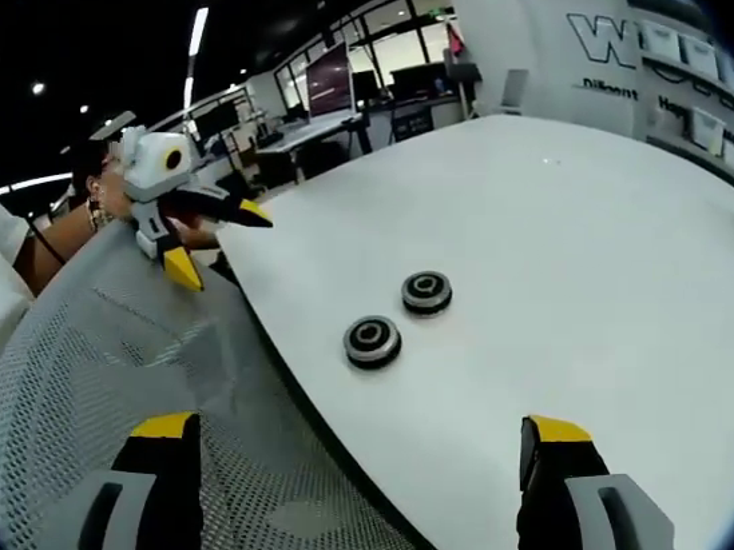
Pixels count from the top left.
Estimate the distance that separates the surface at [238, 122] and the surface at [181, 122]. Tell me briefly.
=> About 250.2 cm apart.
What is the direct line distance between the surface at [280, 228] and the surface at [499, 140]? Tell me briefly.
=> Somewhere around 57.3 cm.
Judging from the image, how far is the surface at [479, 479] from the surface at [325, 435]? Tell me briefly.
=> Around 11.1 cm, point to point.
